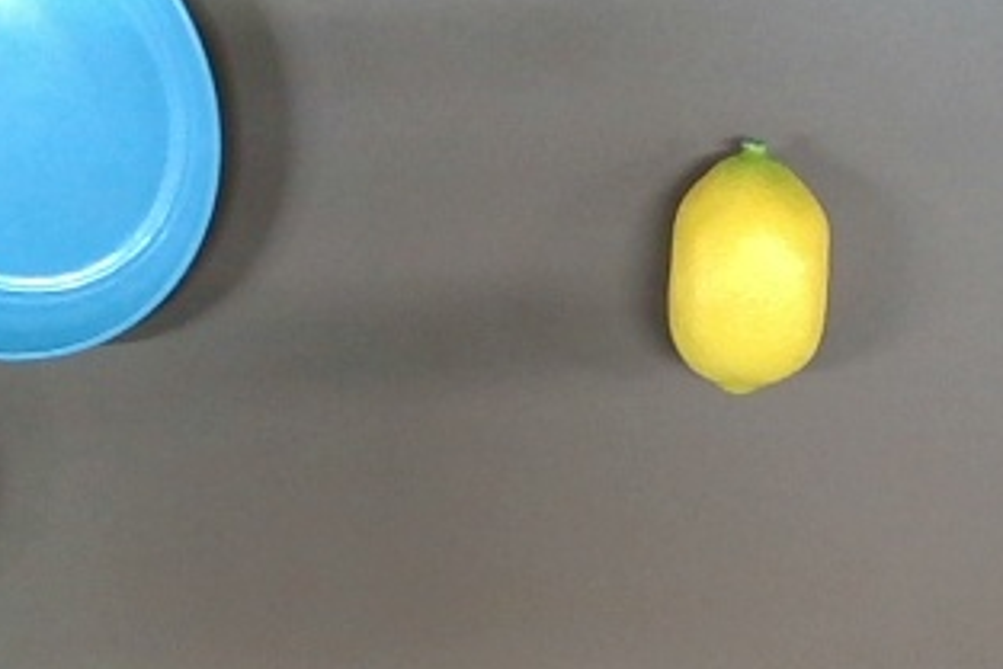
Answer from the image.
Which side of the frame should the arm head for if it wants to avoid the yellow lemon: right or left?
left
For the yellow lemon to be kept by the crop, which half of the frame should be trimmed off, right or left?
left
